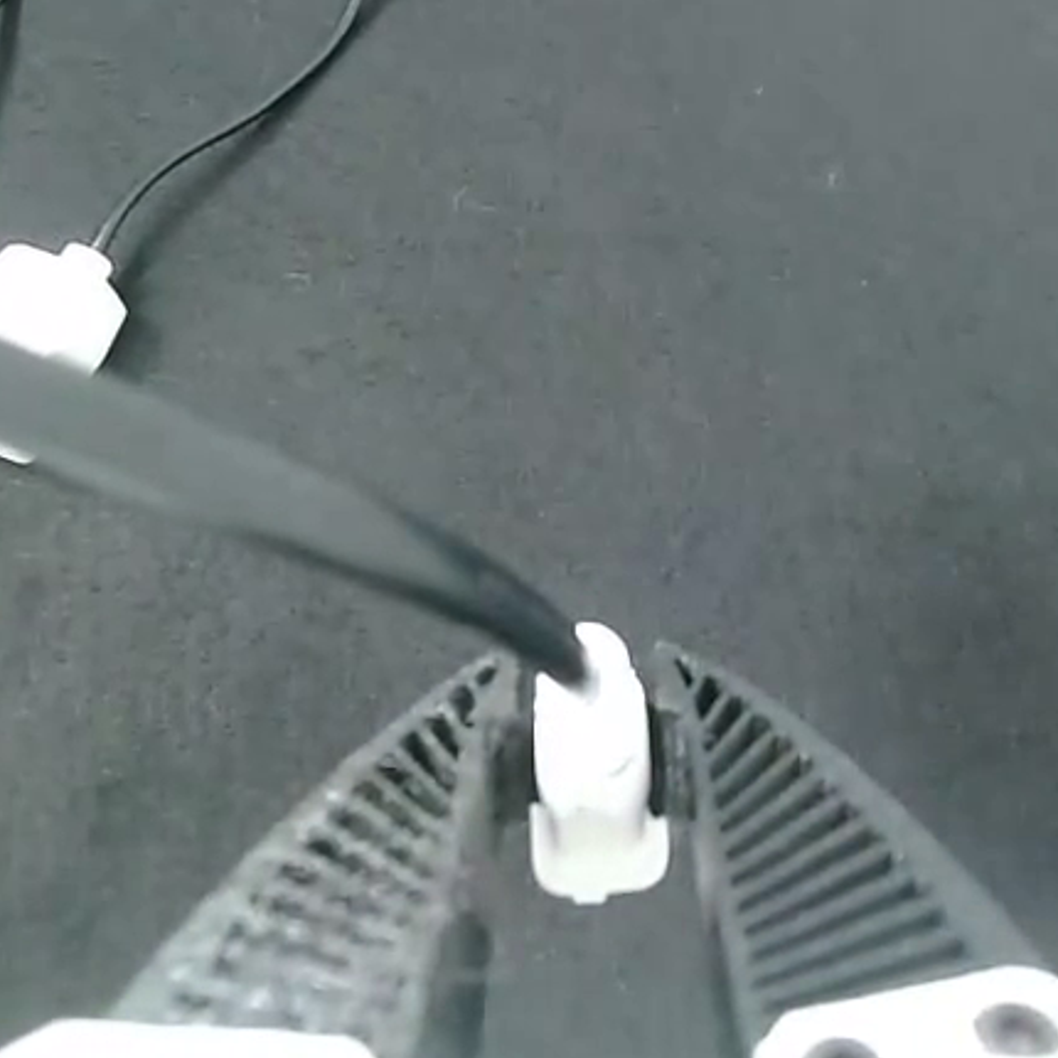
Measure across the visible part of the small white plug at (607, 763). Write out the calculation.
Real size ≈ 1.2 cm
Edges: (535, 763), (650, 763)
Size in pixels = 650 - 535 = 115 px
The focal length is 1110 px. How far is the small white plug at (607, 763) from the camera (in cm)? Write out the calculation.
Depth = focal length · real size / size in pixels = 1110 · 1.2 / 115 = 11.6 cm
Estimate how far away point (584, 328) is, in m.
0.282
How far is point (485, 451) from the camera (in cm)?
26.8
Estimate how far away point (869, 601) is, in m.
0.252
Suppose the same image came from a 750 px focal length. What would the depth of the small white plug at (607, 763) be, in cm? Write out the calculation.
Depth = focal length · real size / size in pixels = 750 · 1.2 / 115 = 7.8 cm
